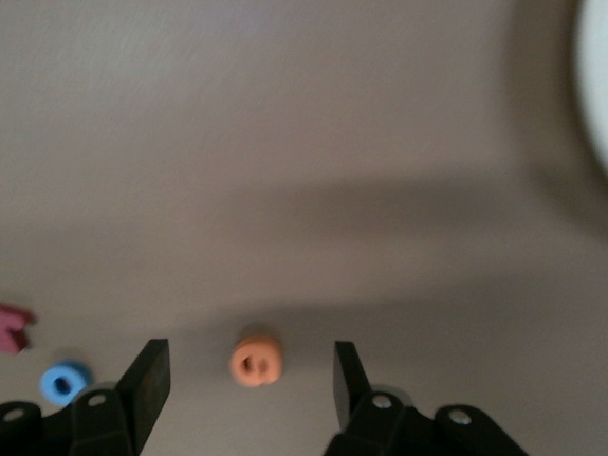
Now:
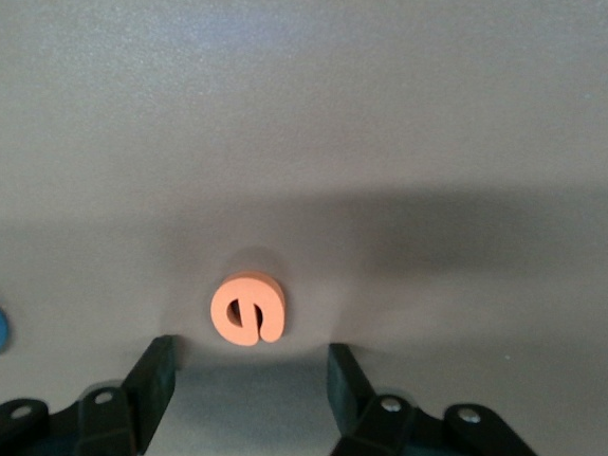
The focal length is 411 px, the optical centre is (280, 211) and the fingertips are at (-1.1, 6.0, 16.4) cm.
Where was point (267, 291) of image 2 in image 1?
[268, 348]
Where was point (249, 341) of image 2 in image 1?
[257, 384]
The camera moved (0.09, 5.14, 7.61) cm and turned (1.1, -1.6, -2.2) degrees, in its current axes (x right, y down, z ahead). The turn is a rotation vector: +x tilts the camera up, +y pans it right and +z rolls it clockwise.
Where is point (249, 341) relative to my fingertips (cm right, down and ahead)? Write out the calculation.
Match in image 1: (257, 384)
Lens distortion: small
Corrected for the turn = (257, 384) rotated by (-1.1, 1.6, 2.2) degrees = (262, 392)
Shift in y = 392 - 341 = 51 px
Pixels from centre = 392 - 211 = 181 px
Depth = (focal length * move down - pixels from centre * move ahead) / shift = (411 * 5.14 - 181 * 7.61) / 51 = (2112.54 - 1377.41) / 51 = 735.13 / 51 = 14.4 cm
Right of the camera = (x - centre x) * depth / focal length = (249 - 280) * 14.4 / 411 = -1.1 cm
Down from the camera = (y - centre y) * depth / focal length = (341 - 211) * 14.4 / 411 = 4.6 cm
Offset = (right, down, depth) - fingertips = (-1.1, 4.6, 14.4) - (-1.1, 6.0, 16.4) = (0.0, -1.4, -2.0) cm
If I closed now, would that point be between the fingertips? maybe
